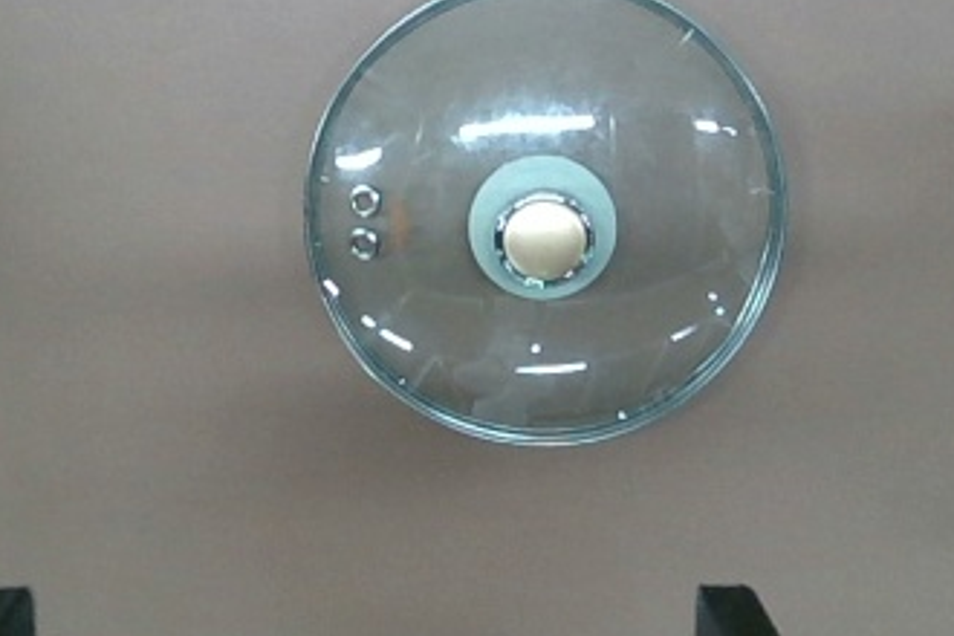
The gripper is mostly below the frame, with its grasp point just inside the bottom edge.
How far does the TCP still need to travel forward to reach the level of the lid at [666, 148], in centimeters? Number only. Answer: 39.7
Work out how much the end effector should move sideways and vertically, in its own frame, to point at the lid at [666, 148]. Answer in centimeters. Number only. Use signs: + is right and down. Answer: [12.2, -4.7]
